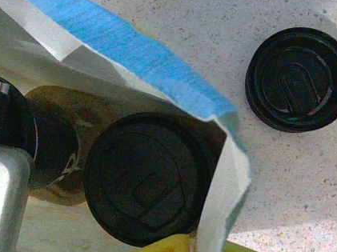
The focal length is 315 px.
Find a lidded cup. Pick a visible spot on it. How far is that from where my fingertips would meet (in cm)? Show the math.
Where the fingertips would meet: at (193, 249), depth ≈ 9.3 cm
Lidded cup: at (143, 179), depth ≈ 19.7 cm
Forward = object depth − fingertip depth = 19.7 − 9.3 = 10.4 cm
Right of the fingertips ≈ -3.0 cm
Down from the fingertips ≈ -0.6 cm
Straight-line distance = √(forward² + right² + down²) = √(10.4² + (-3.0)² + (-0.6)²) = 10.8 cm
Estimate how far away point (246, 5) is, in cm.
31.6
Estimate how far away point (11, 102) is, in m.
0.175
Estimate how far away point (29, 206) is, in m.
0.269
